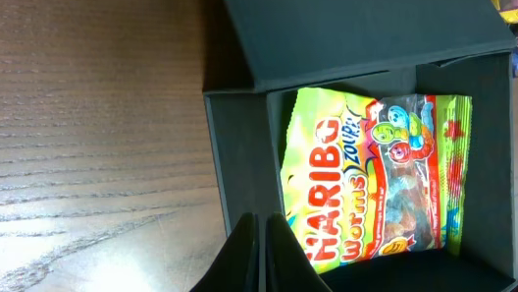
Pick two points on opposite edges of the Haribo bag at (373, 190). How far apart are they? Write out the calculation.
Actual size: about 12.4 cm
Endpoints: (370, 257), (378, 100)
Size in pixels = sqrt((378 - 370)^2 + (257 - 100)^2) = 157 px
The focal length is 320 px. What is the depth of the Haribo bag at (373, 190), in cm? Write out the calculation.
Depth = focal length * actual size / size in pixels = 320 * 12.4 / 157 = 25.3 cm
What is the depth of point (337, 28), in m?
0.159
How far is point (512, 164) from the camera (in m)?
0.232
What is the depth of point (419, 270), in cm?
25.6
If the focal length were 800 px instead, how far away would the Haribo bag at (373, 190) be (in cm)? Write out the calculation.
Depth = focal length * actual size / size in pixels = 800 * 12.4 / 157 = 63.2 cm
